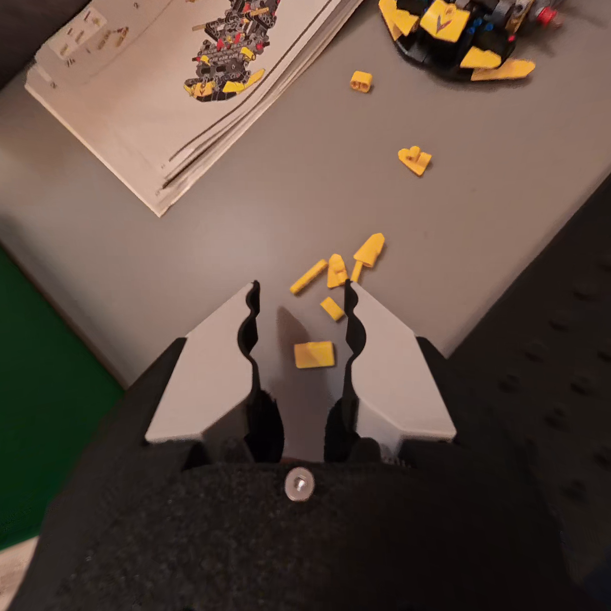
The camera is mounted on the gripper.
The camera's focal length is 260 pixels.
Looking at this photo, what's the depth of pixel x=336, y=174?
0.187 m.

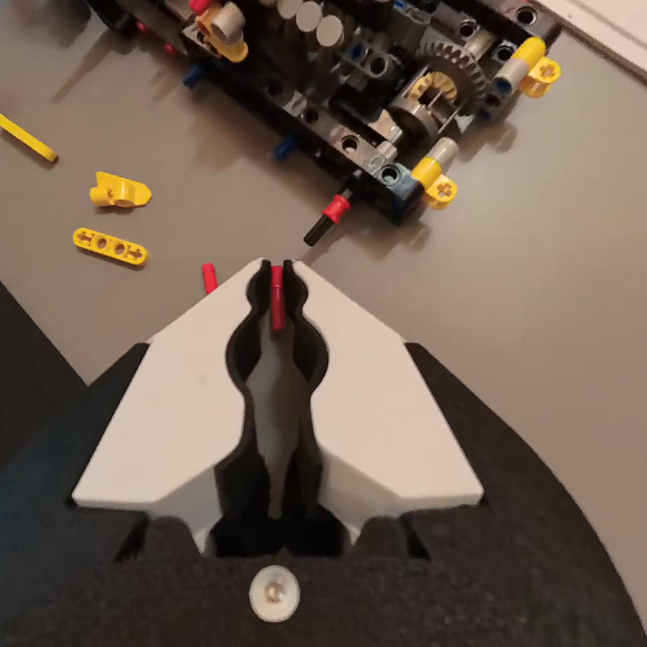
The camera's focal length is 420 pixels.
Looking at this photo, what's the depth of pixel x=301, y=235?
0.155 m.

